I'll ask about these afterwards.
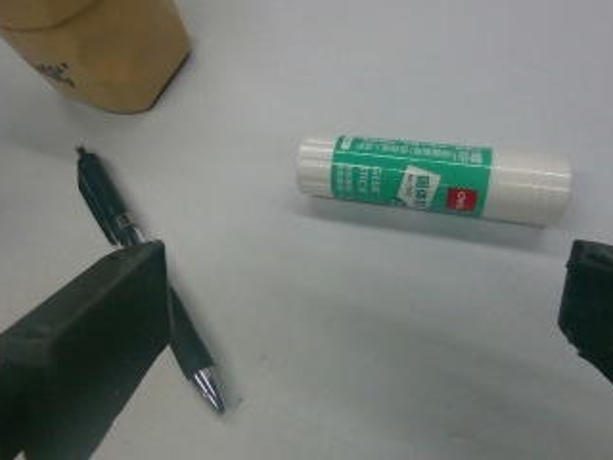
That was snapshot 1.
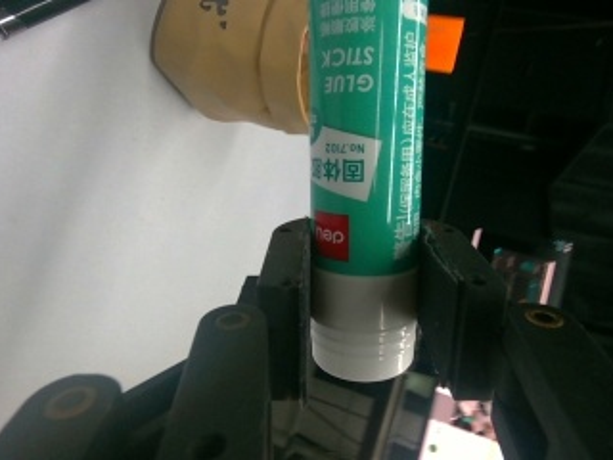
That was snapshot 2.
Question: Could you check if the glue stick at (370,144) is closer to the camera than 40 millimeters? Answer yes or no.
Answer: No

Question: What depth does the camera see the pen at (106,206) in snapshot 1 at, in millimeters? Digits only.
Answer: 191

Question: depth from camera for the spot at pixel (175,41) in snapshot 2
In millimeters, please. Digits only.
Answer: 184

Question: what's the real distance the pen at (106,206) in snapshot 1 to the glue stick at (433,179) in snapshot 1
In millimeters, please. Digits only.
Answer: 143

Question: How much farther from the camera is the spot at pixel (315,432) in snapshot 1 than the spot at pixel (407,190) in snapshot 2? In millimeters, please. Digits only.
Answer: 65

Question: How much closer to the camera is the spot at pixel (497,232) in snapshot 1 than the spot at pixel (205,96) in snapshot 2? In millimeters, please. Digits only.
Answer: 46

